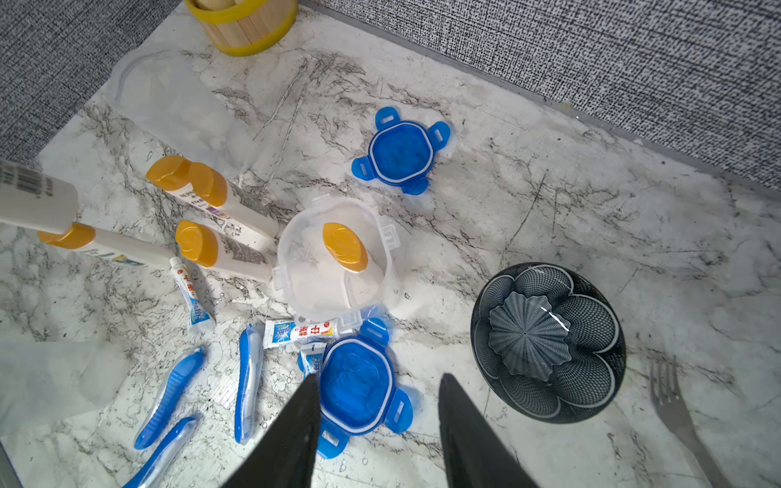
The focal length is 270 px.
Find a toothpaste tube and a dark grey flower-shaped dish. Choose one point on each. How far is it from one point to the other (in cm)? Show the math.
Toothpaste tube: pixel (201, 321), depth ≈ 32.4 cm
Dark grey flower-shaped dish: pixel (559, 388), depth ≈ 23.4 cm
Gap in the image plane ≈ 36.7 cm
Depth gap = 32.4 - 23.4 = 9.0 cm
Distance = √(gap in the image plane² + depth gap²) = √(36.7² + 9.0²) = 37.8 cm
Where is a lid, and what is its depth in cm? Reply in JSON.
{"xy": [196, 238], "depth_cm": 23.0}
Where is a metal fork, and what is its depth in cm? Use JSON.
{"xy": [665, 392], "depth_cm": 24.8}
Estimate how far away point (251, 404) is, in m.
0.29
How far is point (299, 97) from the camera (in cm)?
41.4
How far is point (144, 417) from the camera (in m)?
0.31
